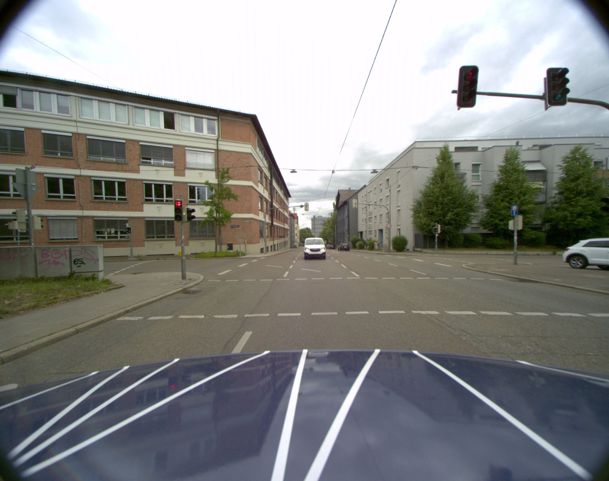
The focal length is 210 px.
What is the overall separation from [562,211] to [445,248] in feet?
38.6

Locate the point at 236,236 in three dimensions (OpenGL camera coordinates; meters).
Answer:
(-7.77, 0.74, -24.08)

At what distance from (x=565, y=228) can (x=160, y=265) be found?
3763cm

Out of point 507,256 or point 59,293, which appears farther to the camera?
point 507,256

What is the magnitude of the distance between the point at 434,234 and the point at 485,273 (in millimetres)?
13866

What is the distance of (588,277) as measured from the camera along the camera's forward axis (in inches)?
341

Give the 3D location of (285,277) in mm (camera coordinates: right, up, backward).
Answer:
(-898, -1579, -9665)

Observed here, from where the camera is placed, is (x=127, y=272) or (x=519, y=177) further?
(x=519, y=177)

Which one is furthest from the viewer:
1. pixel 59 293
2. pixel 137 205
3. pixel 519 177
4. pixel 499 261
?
pixel 519 177

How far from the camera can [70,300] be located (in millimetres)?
5844

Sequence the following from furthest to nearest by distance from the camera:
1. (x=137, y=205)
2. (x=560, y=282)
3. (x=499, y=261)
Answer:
(x=137, y=205) > (x=499, y=261) > (x=560, y=282)

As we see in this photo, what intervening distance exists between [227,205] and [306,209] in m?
8.83

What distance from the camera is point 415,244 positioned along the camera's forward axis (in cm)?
2658

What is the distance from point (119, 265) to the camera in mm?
14689

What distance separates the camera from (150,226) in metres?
21.3

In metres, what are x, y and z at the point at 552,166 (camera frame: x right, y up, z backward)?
(30.08, 9.37, -26.11)

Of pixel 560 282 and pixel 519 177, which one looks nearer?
pixel 560 282

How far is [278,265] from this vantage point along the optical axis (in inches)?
582

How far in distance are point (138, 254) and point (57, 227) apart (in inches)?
254

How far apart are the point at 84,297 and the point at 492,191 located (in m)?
32.7

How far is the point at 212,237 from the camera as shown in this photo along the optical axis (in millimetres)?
23330

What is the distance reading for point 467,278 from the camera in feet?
30.8

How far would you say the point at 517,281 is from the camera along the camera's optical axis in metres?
8.53
